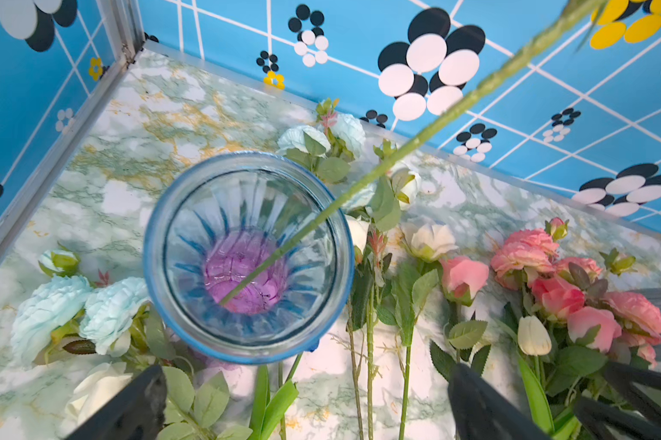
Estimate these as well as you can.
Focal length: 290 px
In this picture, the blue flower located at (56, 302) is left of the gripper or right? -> Left.
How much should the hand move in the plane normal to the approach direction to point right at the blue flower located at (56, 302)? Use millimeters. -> Left: 207 millimeters and down: 83 millimeters.
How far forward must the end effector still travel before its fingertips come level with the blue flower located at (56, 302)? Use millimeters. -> 124 millimeters.
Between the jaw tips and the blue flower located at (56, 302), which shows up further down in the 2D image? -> The jaw tips.
